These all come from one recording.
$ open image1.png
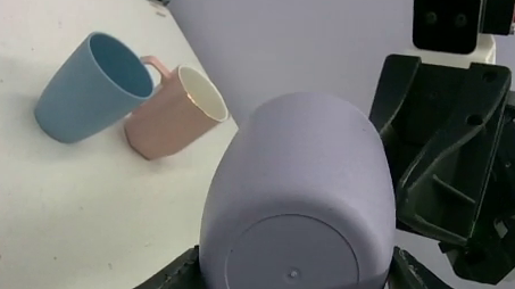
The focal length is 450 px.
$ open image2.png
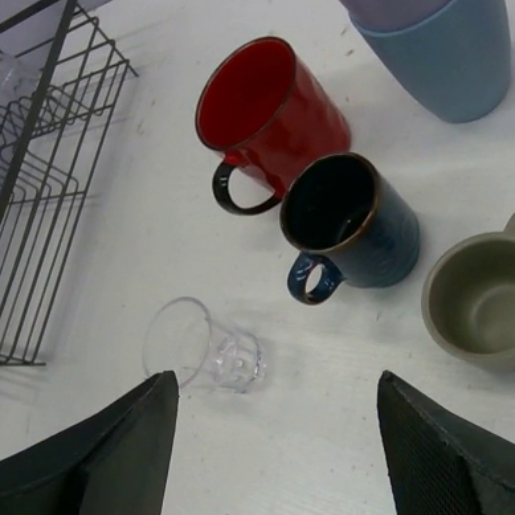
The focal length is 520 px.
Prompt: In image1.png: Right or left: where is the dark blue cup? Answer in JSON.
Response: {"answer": "left"}

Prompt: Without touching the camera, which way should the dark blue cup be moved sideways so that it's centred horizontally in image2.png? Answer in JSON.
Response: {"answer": "left"}

